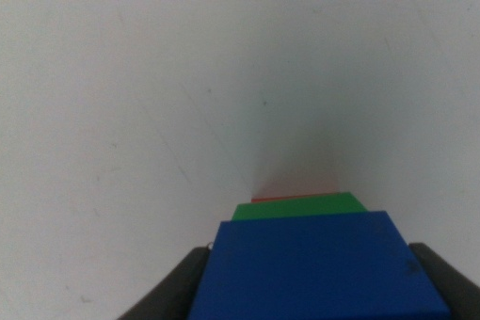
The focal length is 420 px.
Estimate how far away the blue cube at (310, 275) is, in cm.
10.0
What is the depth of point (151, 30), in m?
0.224
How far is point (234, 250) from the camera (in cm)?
11.8
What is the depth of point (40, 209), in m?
0.235
